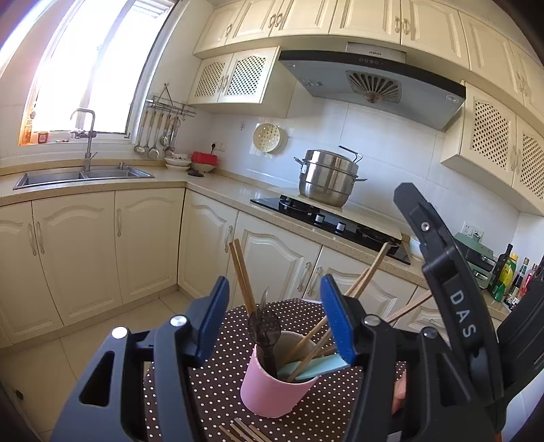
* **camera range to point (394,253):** 0.768 meters
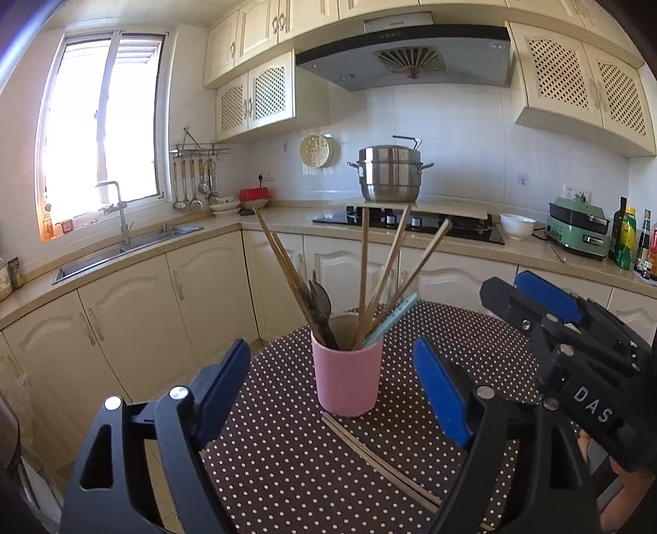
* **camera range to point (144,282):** 0.820 meters
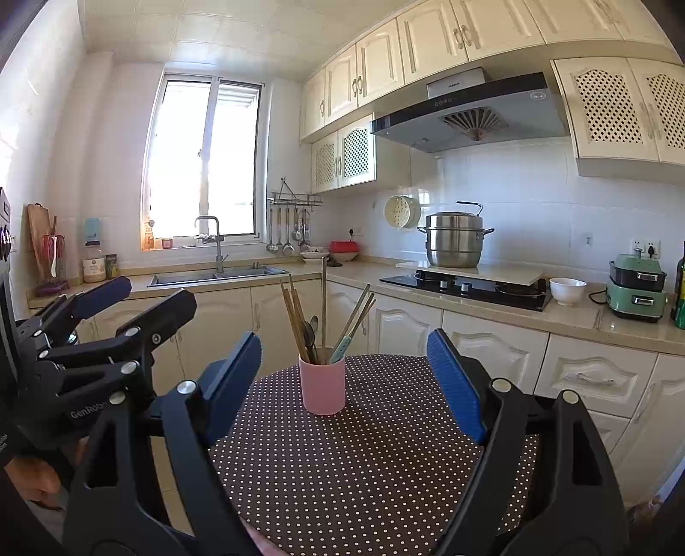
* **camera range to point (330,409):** 0.422 meters
